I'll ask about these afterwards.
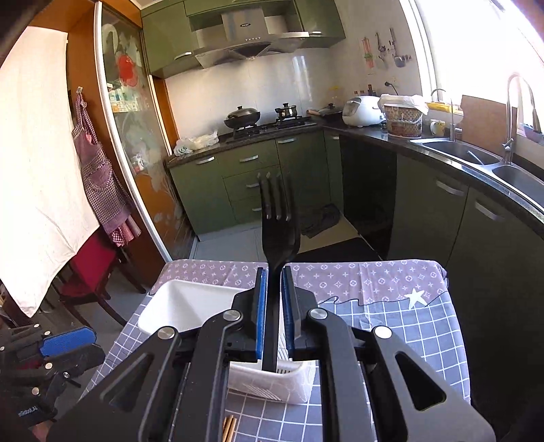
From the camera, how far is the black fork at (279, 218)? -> 12.3 centimeters
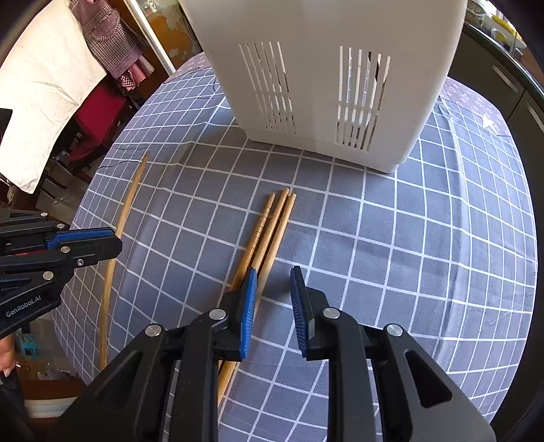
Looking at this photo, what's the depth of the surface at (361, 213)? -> 13.6 centimeters
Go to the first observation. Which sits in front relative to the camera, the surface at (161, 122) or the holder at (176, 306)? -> The holder at (176, 306)
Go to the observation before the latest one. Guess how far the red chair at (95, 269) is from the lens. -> 94.5 centimeters
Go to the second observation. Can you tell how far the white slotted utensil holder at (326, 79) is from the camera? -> 8.7 centimeters
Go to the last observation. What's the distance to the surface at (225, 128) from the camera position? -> 19.0 centimeters
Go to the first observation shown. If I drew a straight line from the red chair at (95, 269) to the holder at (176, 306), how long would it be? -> 126.5 centimeters
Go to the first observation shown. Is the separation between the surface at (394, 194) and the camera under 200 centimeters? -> Yes
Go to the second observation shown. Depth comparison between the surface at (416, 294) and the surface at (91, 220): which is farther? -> The surface at (91, 220)
